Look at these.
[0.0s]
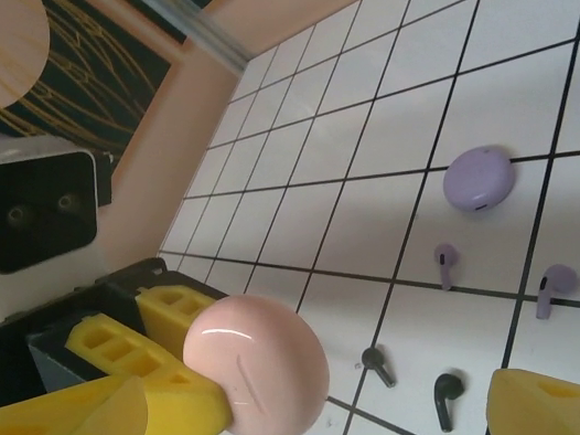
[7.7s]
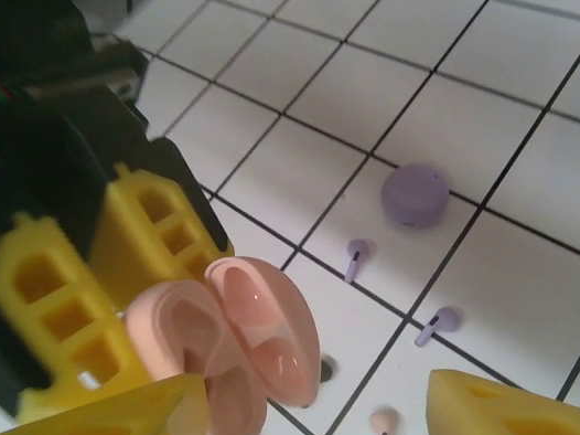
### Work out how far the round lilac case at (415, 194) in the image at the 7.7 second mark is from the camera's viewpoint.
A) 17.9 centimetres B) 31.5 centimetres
B

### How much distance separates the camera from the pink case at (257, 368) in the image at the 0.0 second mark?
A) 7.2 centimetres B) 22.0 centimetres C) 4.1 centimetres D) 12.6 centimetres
D

